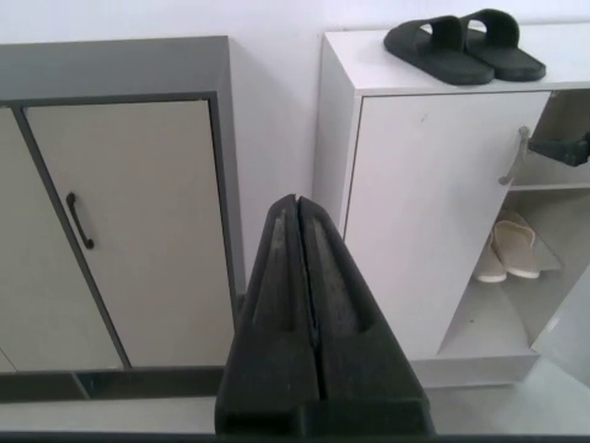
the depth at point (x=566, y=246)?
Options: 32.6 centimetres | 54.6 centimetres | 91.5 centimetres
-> 91.5 centimetres
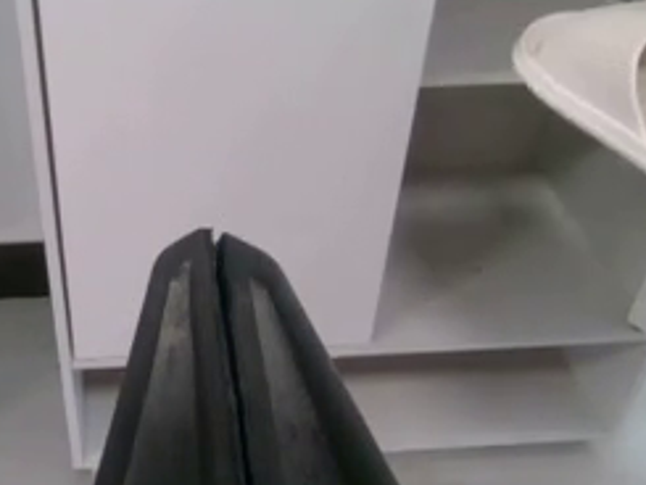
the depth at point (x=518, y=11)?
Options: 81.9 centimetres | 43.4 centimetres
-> 81.9 centimetres
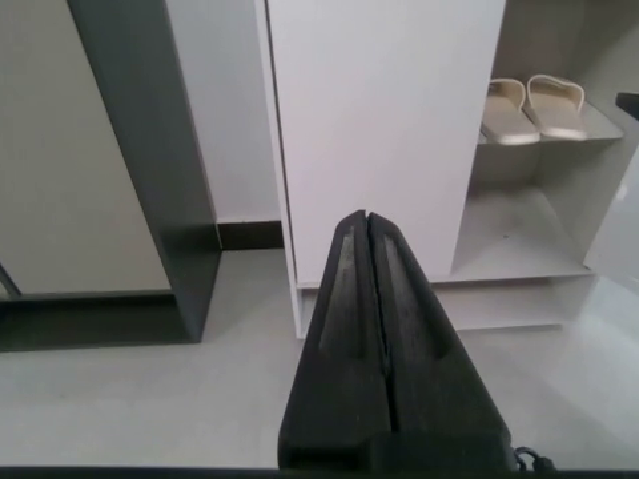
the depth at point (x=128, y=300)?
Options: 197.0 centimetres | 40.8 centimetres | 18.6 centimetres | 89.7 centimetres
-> 89.7 centimetres
